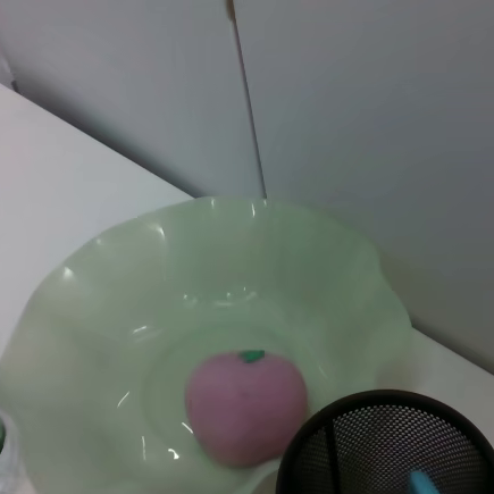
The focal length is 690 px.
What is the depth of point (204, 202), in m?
0.440
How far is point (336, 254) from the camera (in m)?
0.414
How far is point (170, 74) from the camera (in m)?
0.462
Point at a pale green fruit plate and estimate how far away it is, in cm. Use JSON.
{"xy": [199, 278], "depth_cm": 44.4}
